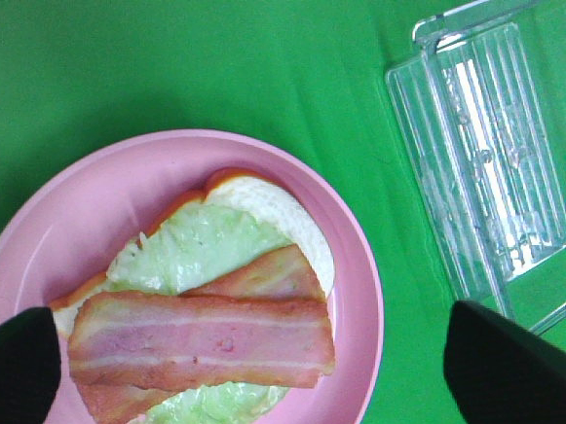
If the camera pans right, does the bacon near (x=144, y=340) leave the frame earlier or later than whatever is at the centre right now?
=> earlier
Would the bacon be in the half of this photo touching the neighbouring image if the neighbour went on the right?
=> no
